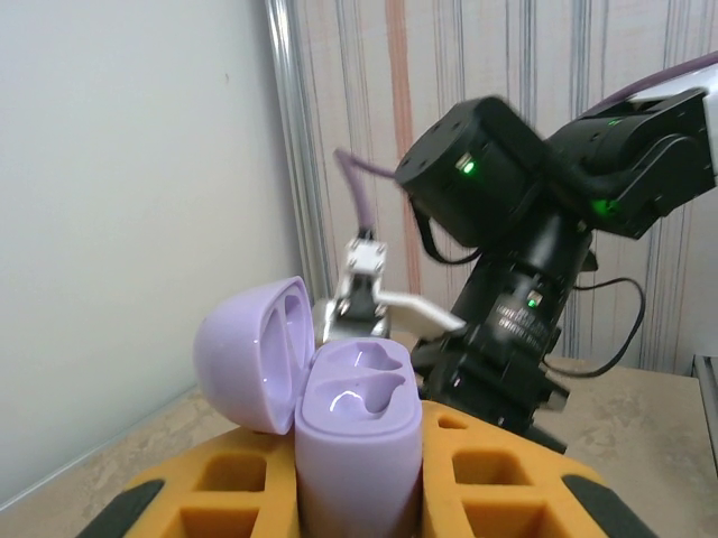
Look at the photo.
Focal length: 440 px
<question>How far apart are the purple charging case seen at x=357, y=448 and the spot at x=643, y=348 in real space, point to point, in centimeters? A rough figure will do. Digits only.</question>
<answer>82</answer>
<question>From the camera, how far is the purple charging case seen at x=357, y=448, in centimeters? A rough figure will do. Digits only.</question>
<answer>6</answer>
<question>Depth to the spot at x=542, y=198, please. Report lengths in centimeters. A rough figure will do. Digits only.</question>
<answer>26</answer>
<question>In terms of depth, which comes first from the camera: the spot at x=256, y=257 or the spot at x=643, y=348?</question>
<answer>spot at x=643, y=348</answer>
<question>Work out how far the spot at x=513, y=306 is from the camera's viewpoint. Report lengths in centimeters. A rough figure will do. Digits only.</question>
<answer>24</answer>
<question>Report the depth value at the spot at x=303, y=334. Report lengths in centimeters. A rough figure will do. Digits only.</question>
<answer>9</answer>
<question>Taking depth into account, what's the distance between the spot at x=236, y=62 and the spot at x=513, y=306, in centimeters? A rough figure will do. Digits only.</question>
<answer>84</answer>
